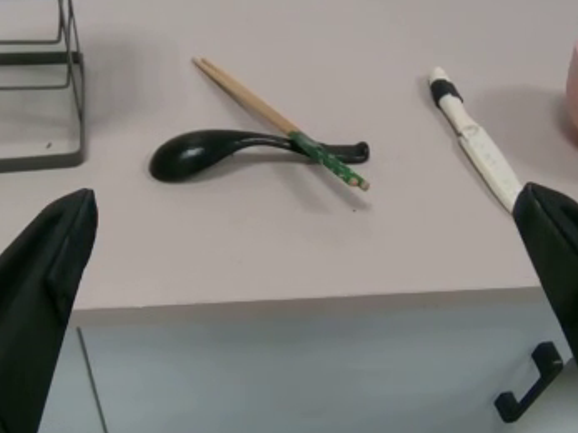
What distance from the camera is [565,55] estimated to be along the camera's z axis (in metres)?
0.615

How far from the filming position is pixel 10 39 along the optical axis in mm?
510

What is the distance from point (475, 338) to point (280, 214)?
0.172 metres

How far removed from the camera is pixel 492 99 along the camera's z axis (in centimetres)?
52.6

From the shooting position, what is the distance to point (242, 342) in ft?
1.147

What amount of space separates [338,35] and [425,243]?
317 mm

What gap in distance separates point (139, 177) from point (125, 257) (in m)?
0.077

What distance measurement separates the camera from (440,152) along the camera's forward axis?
1.465ft

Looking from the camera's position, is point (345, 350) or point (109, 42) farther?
point (109, 42)

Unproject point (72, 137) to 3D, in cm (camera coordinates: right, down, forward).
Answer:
(-16.2, -5.9, 40.3)

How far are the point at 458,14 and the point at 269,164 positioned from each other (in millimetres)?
406

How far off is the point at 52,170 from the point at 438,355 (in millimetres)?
311

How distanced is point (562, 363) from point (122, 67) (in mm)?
449

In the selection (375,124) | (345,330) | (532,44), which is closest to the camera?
(345,330)

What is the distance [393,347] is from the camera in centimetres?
38.8

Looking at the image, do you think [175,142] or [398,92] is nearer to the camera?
[175,142]

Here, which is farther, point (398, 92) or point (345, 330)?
point (398, 92)

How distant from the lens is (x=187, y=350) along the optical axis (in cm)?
34.6

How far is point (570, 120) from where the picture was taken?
50.9 centimetres

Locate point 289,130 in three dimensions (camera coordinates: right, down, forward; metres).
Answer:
(-0.001, -0.064, 0.414)

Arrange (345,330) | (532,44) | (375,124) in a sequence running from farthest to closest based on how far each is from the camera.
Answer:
(532,44), (375,124), (345,330)

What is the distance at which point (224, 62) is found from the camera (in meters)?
0.520

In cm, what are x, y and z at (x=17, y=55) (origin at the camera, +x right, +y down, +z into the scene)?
(-23.8, -14.0, 47.3)
